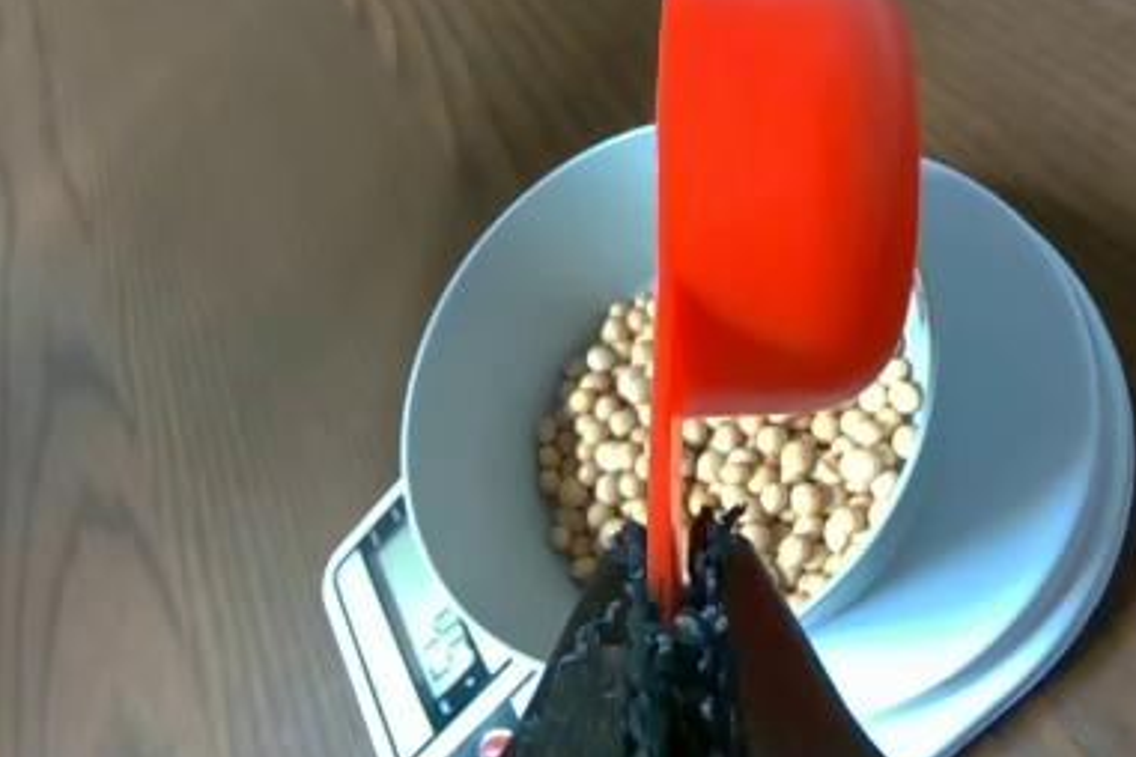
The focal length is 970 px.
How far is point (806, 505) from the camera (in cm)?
20.3
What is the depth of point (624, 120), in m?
0.353
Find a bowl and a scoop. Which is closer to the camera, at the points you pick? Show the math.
Bowl: pixel (475, 377), depth: about 23.3 cm
Scoop: pixel (785, 177), depth: about 9.7 cm
Depths: 9.7 < 23.3
Closer: scoop
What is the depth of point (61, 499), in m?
0.414
